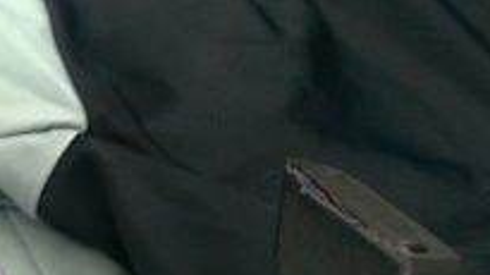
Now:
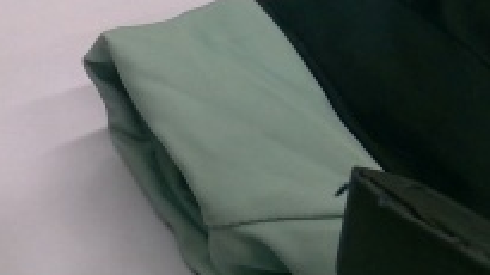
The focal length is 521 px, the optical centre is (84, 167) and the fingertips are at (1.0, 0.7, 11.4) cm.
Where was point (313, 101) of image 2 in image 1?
[26, 28]
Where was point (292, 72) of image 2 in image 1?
[20, 4]
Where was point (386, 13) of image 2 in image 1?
out of view
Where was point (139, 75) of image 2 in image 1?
out of view
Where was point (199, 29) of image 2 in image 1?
out of view
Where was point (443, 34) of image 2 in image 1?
out of view
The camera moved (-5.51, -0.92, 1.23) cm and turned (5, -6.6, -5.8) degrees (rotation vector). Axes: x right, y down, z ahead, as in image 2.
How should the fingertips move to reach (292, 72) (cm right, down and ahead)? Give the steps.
Match in image 1: (20, 4)
Lens distortion: small
Corrected for the turn = (20, 4) rotated by (-5, 6.6, 5.8) degrees = (95, 51)
Parallax in x = 95 - 292 = -197 px
Pixels from centre = 95 - 84 = 11 px
Depth = (focal length · move right - pixels from centre · move ahead) / parallax = (521 · (-5.51) - 11 · 1.23) / (-197) = (-2870.71 - 13.53) / (-197) = -2884.24 / (-197) = 14.6 cm
Right of the camera = (x - centre x) · depth / focal length = (292 - 84) · 14.6 / 521 = 5.8 cm
Down from the camera = (y - centre y) · depth / focal length = (72 - 167) · 14.6 / 521 = -2.7 cm
From the fingertips = (right, down, depth) - fingertips = (5.8, -2.7, 14.6) - (1.0, 0.7, 11.4) = (4.8, -3.4, 3.2) cm
If I closed now, would that point be between the fingertips? no
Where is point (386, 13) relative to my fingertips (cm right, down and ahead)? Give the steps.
Match in image 1: out of view, so can't triangulate
Estimated depth ≈ 20.4 cm
Right of the camera = (x - centre x) · depth / focal length = (386 - 84) · 20.4 / 521 = 11.8 cm
Down from the camera = (y - centre y) · depth / focal length = (13 - 167) · 20.4 / 521 = -6.0 cm
From the fingertips = (right, down, depth) - fingertips = (11.8, -6.0, 20.4) - (1.0, 0.7, 11.4) = (10.8, -6.7, 9.0) cm
If I closed now, would that point be between the fingertips? no
